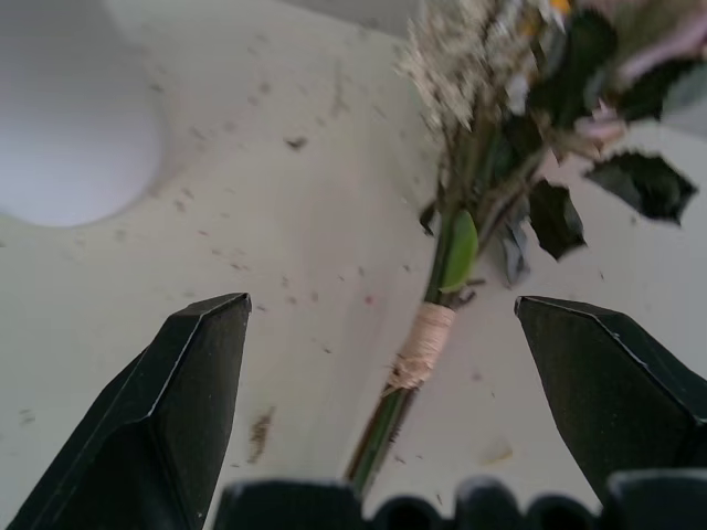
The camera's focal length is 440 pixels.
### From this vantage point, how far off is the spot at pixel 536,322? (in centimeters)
9.7cm from the camera.

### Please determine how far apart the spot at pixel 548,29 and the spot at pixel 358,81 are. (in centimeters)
My estimate is 10.5cm.

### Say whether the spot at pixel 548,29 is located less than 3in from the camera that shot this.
no

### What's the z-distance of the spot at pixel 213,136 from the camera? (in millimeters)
That's 200mm.

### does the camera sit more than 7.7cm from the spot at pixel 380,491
yes

